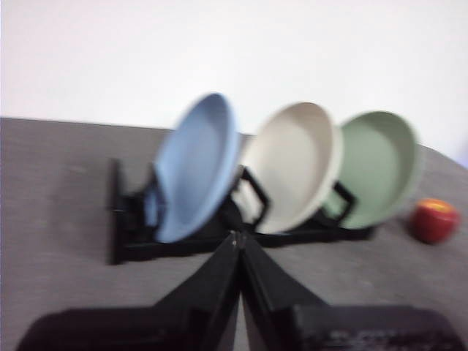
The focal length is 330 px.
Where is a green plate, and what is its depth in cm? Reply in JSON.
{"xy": [379, 172], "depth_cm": 51.7}
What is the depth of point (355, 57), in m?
0.804
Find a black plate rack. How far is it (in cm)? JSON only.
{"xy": [132, 241], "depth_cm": 39.2}
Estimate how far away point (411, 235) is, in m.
0.583
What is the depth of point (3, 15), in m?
0.543
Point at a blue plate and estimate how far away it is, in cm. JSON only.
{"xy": [195, 161], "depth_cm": 44.0}
